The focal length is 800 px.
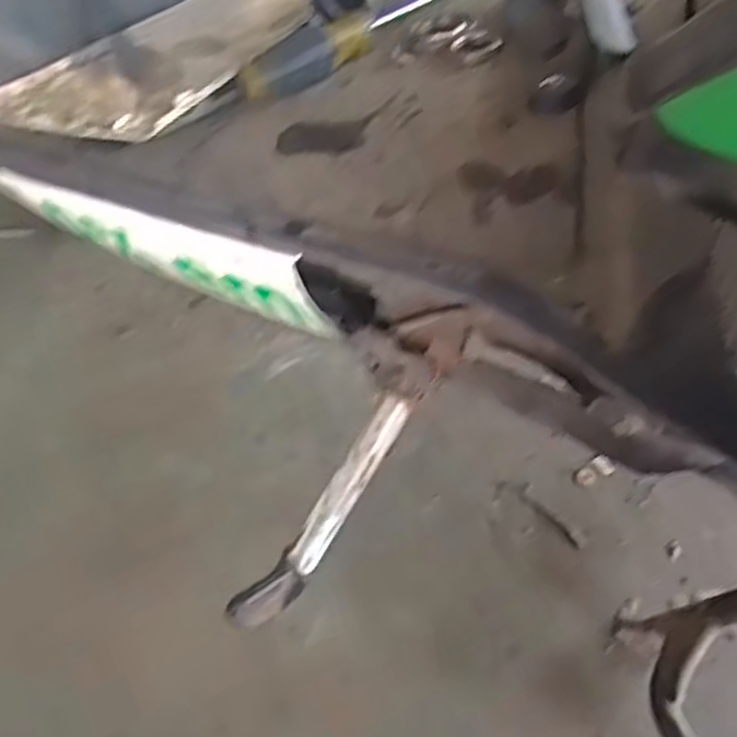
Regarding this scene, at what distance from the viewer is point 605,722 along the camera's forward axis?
674 millimetres

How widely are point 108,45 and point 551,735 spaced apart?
2.118ft

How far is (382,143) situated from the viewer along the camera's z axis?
49.3cm

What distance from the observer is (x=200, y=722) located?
716 millimetres

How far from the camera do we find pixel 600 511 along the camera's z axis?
77.1 cm

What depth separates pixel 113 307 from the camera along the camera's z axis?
0.973 m

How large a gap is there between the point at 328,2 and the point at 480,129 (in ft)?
0.668

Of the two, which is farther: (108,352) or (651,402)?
(108,352)

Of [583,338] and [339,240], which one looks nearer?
[583,338]

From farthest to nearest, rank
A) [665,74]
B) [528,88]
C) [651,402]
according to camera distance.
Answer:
[528,88] > [665,74] > [651,402]

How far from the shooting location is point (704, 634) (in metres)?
0.606

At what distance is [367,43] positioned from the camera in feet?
1.842

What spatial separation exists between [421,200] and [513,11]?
8.20 inches

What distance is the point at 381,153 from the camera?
1.595 feet

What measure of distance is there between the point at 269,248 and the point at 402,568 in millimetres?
398

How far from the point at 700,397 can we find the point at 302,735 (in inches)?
18.76

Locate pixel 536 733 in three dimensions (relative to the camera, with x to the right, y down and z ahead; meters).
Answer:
(0.138, 0.300, 0.682)

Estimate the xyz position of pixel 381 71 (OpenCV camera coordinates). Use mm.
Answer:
(9, -205, 546)

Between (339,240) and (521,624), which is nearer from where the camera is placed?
(339,240)

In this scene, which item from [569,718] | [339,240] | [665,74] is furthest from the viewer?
[569,718]

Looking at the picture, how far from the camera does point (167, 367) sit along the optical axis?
88.4 cm

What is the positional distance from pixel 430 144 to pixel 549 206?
0.306ft

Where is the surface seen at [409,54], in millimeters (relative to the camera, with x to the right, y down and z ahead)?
(29, -220, 555)
